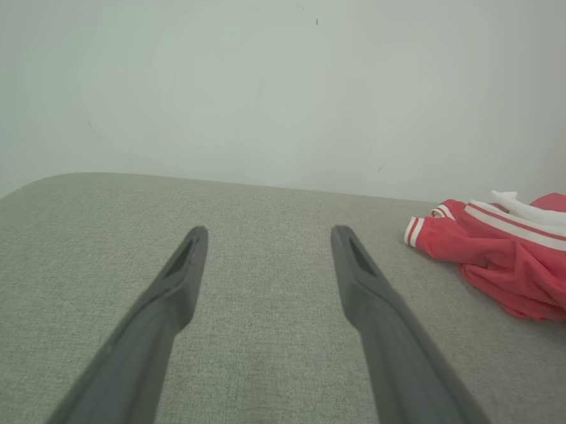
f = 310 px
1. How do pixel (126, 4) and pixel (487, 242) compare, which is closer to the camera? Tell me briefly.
That would be pixel (487, 242).
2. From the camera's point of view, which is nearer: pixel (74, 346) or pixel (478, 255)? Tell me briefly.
I'd say pixel (74, 346).
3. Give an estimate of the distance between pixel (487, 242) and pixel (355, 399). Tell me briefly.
Around 0.203 m.
